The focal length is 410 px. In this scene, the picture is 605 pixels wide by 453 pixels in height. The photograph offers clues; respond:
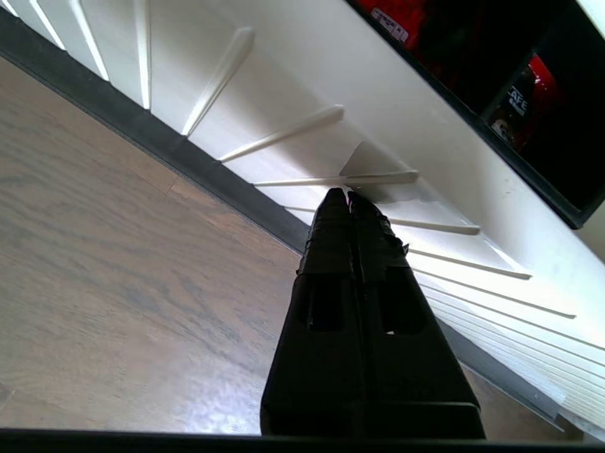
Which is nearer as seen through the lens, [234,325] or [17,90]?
[17,90]

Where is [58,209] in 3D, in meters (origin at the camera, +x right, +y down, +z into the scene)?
(-0.259, -0.018, 0.434)

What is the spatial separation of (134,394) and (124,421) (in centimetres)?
3.3

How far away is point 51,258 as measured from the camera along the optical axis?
1.430 feet

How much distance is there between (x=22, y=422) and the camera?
1.432 feet

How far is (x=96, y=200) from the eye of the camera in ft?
1.463

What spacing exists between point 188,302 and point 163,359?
0.240ft

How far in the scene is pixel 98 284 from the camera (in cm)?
45.4

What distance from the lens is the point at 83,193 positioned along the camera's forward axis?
0.441 metres

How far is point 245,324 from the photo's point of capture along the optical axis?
0.519m

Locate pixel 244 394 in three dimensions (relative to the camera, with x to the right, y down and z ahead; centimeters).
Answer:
(-7.5, 21.9, 52.6)

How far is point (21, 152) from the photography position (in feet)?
1.371

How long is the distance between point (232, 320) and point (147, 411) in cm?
14.5

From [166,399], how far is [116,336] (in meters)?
0.099

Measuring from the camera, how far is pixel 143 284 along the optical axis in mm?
471

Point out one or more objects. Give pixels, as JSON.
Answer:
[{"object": "dark handle bar", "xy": [156, 135]}]
